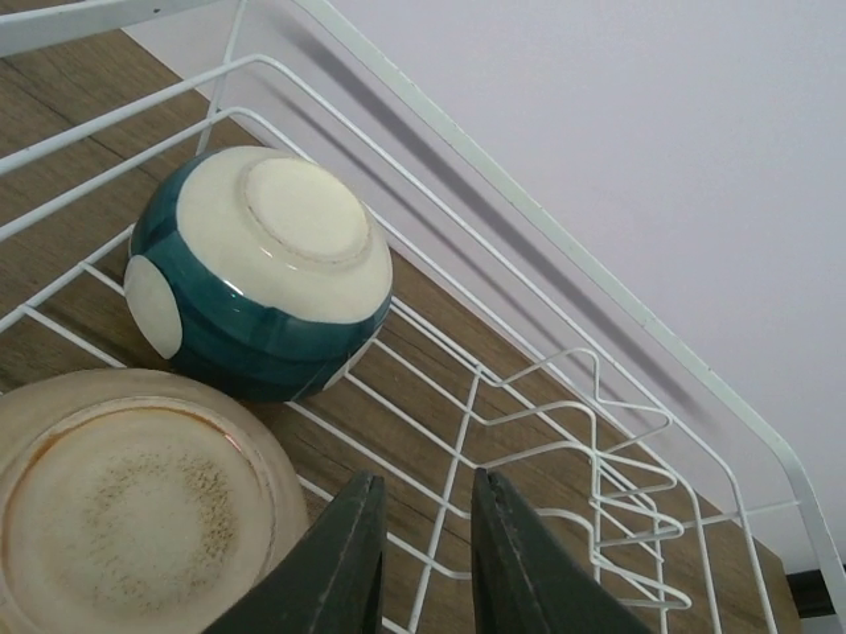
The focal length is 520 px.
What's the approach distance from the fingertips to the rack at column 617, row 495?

20.7 cm

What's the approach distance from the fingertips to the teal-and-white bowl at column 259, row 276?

8.2 cm

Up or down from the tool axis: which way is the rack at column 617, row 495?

down

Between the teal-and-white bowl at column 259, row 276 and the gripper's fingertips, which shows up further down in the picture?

the gripper's fingertips

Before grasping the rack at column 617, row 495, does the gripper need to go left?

no

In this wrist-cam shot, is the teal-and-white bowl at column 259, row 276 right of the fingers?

no

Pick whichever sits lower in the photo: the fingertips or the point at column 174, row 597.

the point at column 174, row 597

